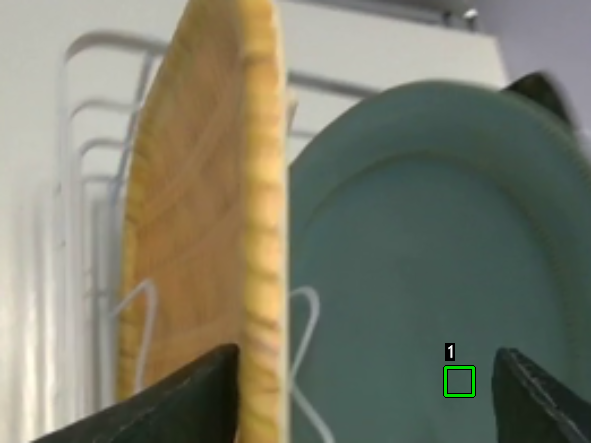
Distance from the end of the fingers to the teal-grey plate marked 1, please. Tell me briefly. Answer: My estimate: 9.0 cm.
